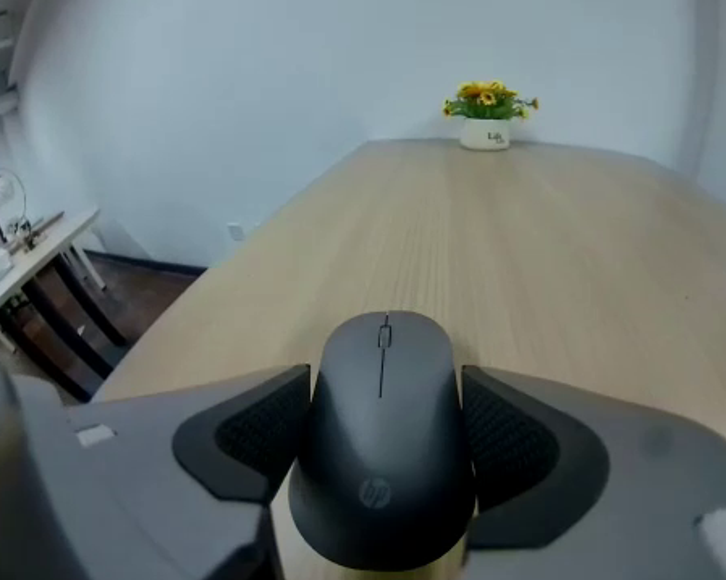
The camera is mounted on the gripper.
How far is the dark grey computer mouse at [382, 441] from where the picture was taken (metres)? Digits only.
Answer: 0.074
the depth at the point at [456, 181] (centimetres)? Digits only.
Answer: 34.8
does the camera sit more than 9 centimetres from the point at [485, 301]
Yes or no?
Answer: Yes
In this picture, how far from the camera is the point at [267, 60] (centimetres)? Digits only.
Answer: 58.9
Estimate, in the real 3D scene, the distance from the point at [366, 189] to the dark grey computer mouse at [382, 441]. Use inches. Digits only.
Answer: 14.1
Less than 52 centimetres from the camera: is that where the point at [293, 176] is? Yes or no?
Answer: No
